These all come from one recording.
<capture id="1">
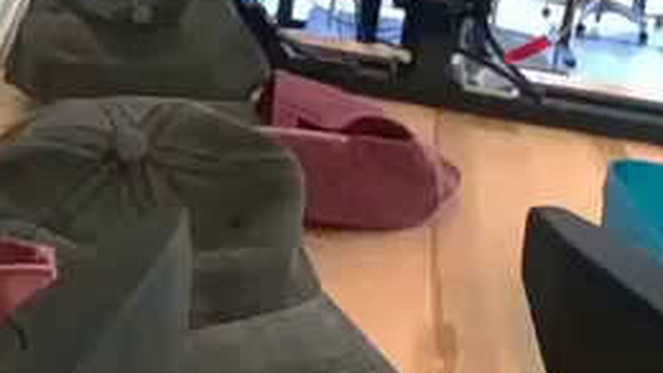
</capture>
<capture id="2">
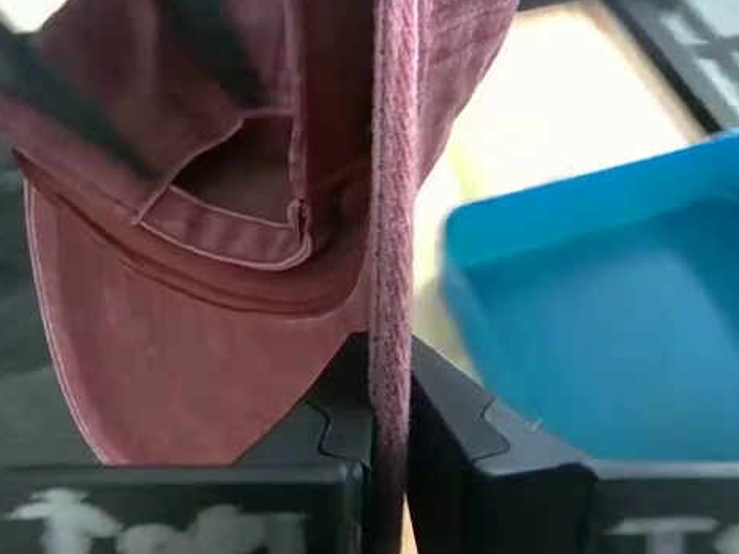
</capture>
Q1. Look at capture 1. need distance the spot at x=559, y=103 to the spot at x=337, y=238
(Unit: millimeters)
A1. About 369 millimeters.

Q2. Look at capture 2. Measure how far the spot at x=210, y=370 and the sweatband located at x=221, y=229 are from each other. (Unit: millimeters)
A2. About 46 millimeters.

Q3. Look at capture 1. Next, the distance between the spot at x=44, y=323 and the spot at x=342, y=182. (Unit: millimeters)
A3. About 433 millimeters.

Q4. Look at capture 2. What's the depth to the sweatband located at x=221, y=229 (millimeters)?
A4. About 156 millimeters.

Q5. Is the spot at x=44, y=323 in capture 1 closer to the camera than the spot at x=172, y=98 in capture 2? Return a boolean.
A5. True

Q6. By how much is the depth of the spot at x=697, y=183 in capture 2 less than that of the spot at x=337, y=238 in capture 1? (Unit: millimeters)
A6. 137 millimeters.

